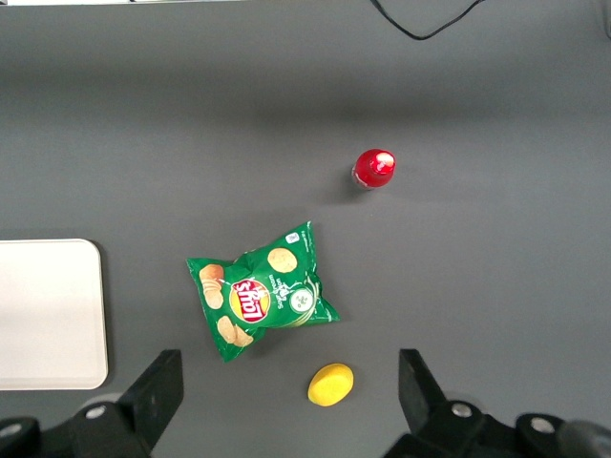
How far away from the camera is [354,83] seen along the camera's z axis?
0.589 m

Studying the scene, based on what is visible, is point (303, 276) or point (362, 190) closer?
point (303, 276)

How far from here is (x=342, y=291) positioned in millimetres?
610

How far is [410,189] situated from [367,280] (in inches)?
6.31

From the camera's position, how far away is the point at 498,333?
2.047ft

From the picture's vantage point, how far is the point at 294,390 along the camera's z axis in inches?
24.66

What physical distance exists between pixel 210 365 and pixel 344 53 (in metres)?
0.541

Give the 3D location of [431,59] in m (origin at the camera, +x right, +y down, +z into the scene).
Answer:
(0.185, -0.258, 0.588)

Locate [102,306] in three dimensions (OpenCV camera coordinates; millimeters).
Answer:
(-332, 128, 606)

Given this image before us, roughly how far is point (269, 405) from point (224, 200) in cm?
34.5

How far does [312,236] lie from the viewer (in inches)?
22.81

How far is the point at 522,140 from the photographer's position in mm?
601

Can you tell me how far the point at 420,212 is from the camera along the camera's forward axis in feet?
1.979

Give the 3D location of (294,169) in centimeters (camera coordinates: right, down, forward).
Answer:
(-2.7, -9.0, 59.9)

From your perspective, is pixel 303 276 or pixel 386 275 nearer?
pixel 303 276

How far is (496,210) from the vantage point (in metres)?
0.605

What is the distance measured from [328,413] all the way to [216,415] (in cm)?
18.7

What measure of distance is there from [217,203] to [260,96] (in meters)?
0.180

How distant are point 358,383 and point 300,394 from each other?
9.8 cm

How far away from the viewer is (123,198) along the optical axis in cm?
59.6

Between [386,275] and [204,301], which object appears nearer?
[204,301]
